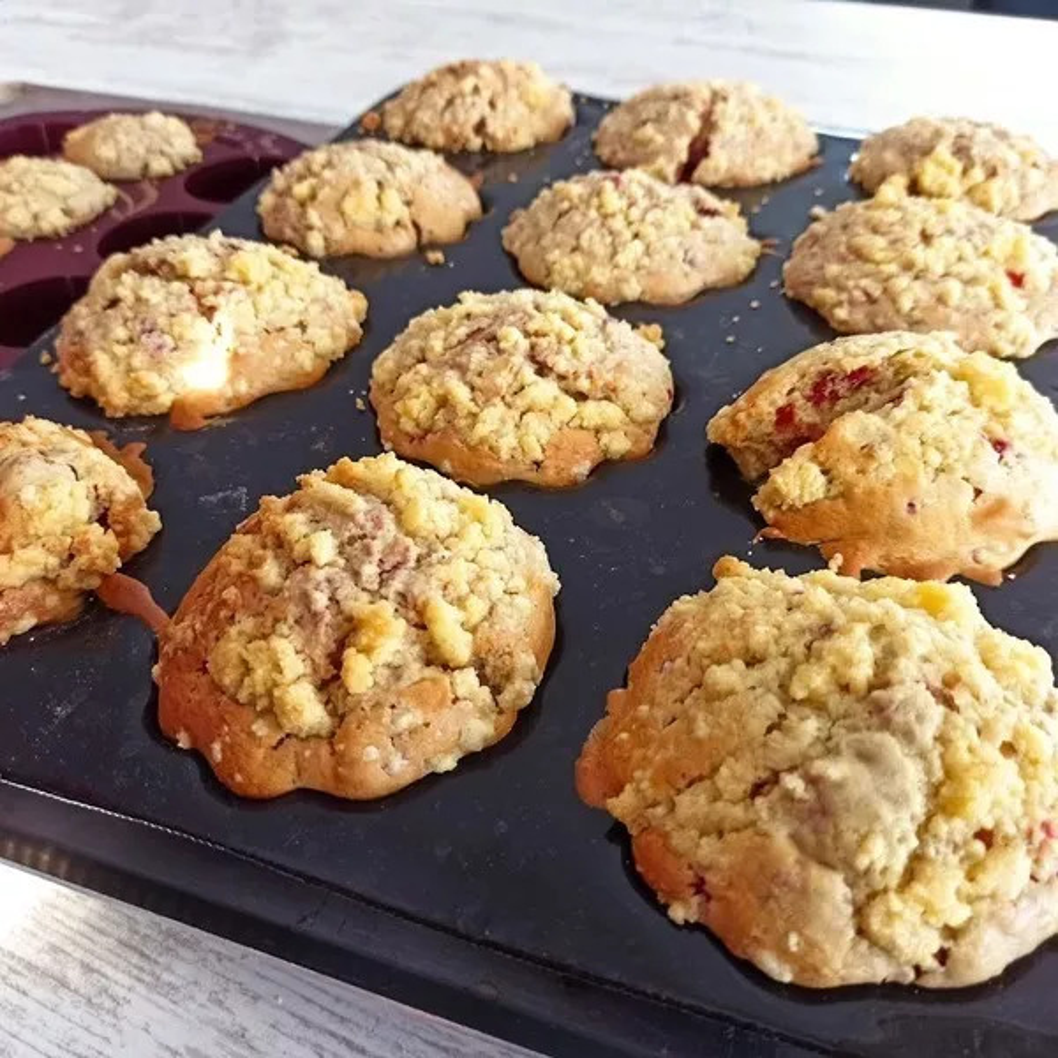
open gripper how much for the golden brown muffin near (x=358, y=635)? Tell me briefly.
Probably around 7.3 centimeters.
